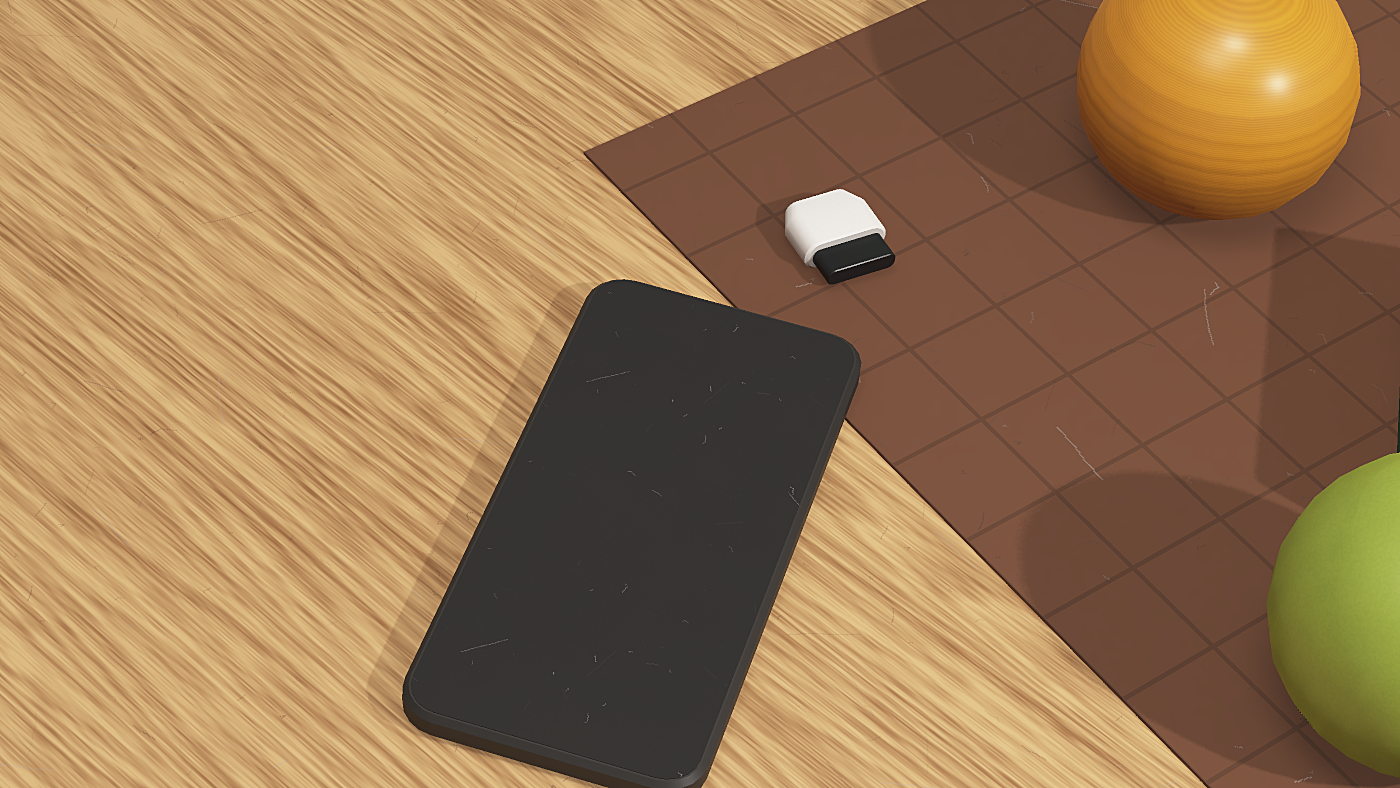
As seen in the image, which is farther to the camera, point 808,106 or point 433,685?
point 808,106

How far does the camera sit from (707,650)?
2.604 feet

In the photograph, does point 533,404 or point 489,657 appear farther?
point 533,404

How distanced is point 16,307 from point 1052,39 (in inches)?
12.54

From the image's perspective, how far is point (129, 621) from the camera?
799 mm

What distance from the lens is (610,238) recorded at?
902 mm

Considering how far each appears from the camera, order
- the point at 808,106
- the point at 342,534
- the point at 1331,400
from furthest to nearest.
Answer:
the point at 808,106
the point at 1331,400
the point at 342,534

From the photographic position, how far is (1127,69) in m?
0.882

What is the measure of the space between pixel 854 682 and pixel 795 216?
155 millimetres

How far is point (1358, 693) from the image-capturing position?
29.61 inches

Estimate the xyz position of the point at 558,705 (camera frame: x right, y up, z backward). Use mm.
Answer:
(-34, -75, -779)

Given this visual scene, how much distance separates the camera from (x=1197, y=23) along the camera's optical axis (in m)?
0.875

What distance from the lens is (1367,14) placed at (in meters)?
0.990

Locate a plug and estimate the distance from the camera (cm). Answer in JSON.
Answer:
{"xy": [838, 236], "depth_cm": 89.4}

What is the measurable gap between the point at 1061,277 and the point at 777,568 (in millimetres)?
143

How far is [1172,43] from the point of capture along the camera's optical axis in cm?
87.5

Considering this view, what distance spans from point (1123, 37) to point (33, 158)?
1.002 ft

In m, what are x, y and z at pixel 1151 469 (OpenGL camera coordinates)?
(0.119, -0.020, -0.856)
